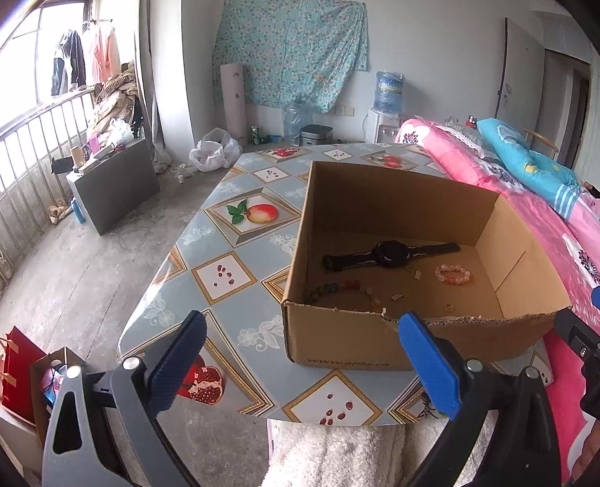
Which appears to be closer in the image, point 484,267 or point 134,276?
point 484,267

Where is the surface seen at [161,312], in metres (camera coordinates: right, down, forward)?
(-0.172, 0.085, 0.252)

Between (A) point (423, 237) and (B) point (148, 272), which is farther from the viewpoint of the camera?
(B) point (148, 272)

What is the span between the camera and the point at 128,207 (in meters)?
1.25

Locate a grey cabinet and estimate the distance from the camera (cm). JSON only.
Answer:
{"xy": [113, 182], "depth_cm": 109.0}

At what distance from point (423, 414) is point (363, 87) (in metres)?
2.29

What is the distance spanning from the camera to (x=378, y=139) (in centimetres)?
191.0

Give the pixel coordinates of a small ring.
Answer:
(449, 307)

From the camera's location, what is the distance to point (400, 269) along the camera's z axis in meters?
0.31

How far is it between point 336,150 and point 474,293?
0.52 metres

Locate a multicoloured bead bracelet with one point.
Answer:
(341, 288)

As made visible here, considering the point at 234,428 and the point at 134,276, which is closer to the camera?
the point at 234,428

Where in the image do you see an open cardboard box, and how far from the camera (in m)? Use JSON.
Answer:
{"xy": [409, 190], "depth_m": 0.306}

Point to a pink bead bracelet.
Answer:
(452, 274)

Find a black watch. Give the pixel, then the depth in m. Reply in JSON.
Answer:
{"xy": [389, 254], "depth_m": 0.311}

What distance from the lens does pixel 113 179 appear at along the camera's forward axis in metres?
1.08

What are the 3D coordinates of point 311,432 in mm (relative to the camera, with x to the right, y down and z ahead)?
(12, 186, 181)

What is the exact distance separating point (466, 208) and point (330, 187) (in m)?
0.22

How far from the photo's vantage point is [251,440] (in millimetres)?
480

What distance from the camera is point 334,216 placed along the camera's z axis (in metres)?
0.35

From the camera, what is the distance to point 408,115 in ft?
6.13

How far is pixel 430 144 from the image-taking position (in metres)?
0.72

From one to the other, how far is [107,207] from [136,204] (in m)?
0.23
